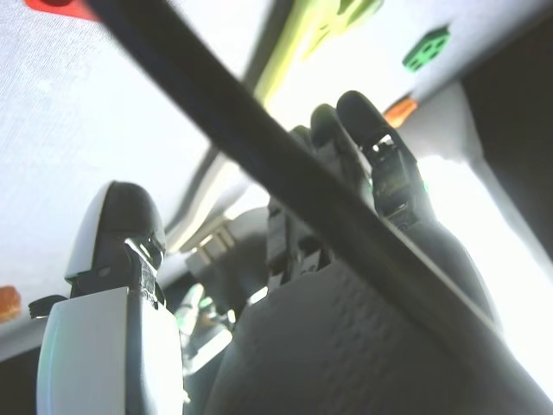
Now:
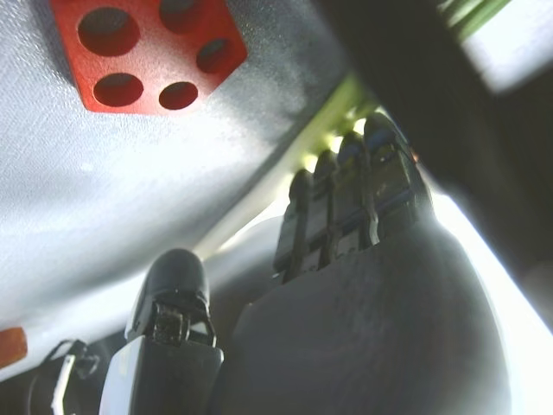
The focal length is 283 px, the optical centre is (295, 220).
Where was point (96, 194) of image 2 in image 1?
[59, 122]
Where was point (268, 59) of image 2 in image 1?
out of view
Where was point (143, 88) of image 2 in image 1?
out of view
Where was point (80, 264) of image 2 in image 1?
[60, 212]
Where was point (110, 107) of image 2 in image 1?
[47, 6]
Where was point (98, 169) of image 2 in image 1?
[55, 89]
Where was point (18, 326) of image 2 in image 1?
[9, 284]
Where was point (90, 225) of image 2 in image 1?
[60, 162]
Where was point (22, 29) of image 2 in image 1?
out of view
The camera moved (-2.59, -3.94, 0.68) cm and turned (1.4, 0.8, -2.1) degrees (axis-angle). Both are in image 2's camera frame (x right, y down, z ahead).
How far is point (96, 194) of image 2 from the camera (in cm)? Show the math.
Match in image 1: (59, 122)
Lens distortion: small
With the camera's turn undone = (59, 122) rotated by (-1.4, -0.8, 2.1) degrees = (58, 120)
Disparity in y = 120 - 194 = -74 px
Pixels from centre = 120 - 220 = -100 px
Depth = (focal length * move down - pixels from centre * move ahead) / disparity = (283 * (-3.94) - (-100) * 0.68) / (-74) = (-1115.02 - (-68)) / (-74) = -1047.02 / (-74) = 14.1 cm
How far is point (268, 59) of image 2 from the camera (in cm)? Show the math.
Match in image 1: out of view, so can't triangulate
Estimated depth ~ 11.4 cm
